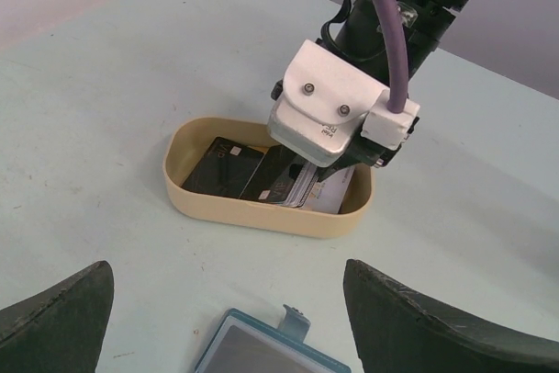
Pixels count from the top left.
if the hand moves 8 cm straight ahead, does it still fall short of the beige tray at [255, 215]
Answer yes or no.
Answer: Yes.
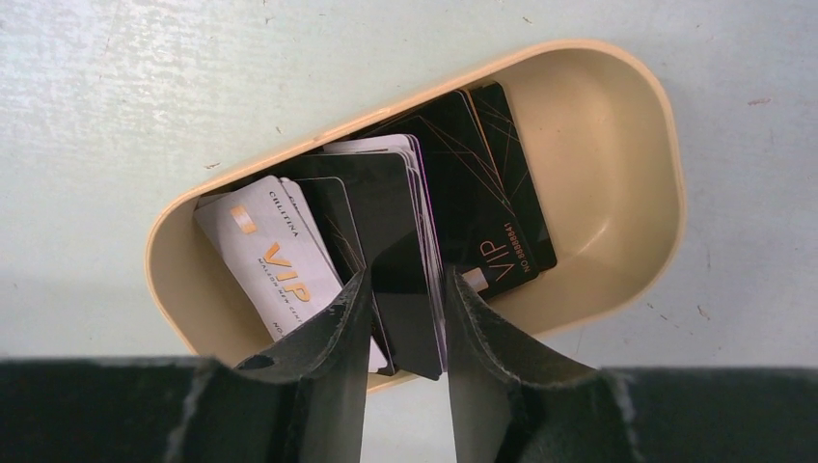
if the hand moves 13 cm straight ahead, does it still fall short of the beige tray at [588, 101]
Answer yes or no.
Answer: No.
